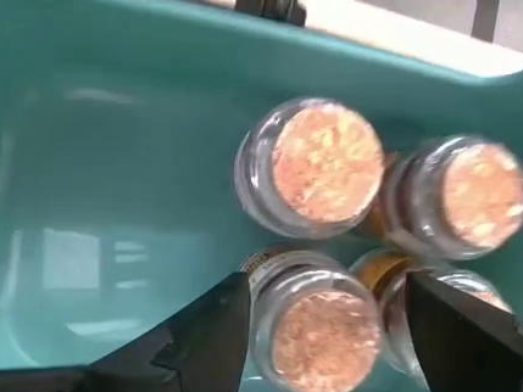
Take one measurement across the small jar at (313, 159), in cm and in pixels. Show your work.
Actual size: about 4.0 cm
Edges: (277, 233), (340, 105)
Apparent size = sqrt((340 - 277)^2 + (233 - 105)^2) = 143 px
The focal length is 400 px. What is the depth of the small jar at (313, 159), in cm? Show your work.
Distance = focal length * actual size / apparent size = 400 * 4.0 / 143 = 11.2 cm
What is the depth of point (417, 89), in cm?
12.9
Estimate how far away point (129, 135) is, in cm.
15.1
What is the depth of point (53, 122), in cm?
14.5
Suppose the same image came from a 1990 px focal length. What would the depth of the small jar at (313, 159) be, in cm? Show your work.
Distance = focal length * actual size / apparent size = 1990 * 4.0 / 143 = 55.7 cm
